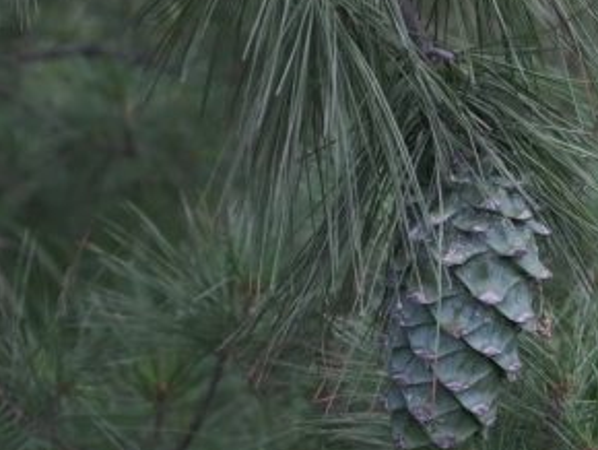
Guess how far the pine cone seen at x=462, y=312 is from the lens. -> Depth: 1157 mm.
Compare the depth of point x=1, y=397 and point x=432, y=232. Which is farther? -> It would be point x=1, y=397.
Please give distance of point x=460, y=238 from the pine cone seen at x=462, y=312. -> roughly 32 mm
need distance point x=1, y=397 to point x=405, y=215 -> Just about 362 mm.
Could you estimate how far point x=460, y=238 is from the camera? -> 1152 mm, roughly.
